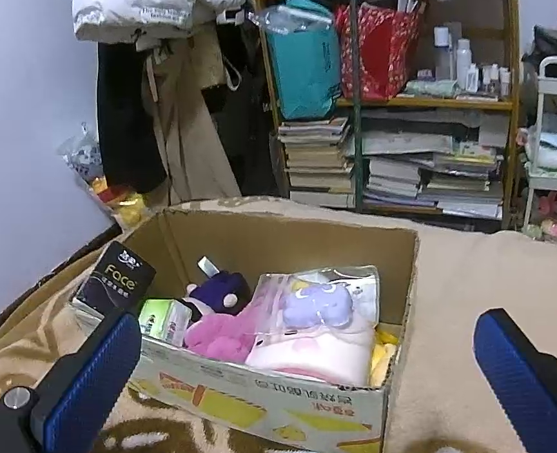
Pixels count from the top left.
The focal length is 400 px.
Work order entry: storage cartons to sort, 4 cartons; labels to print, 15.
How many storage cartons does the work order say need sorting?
The work order lists 4 cartons to sort.

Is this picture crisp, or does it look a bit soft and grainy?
It looks a bit soft and grainy, with little fine detail.

How distant is the lilac toy near 316,308 from point 227,322? Report lengths in inches.
3.9 inches

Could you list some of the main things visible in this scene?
I can see an open cardboard box holding plush items and small packages, a patterned blanket, hanging clothes, and shelves with papers, bags and bottles.

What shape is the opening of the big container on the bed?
It is roughly rectangular.

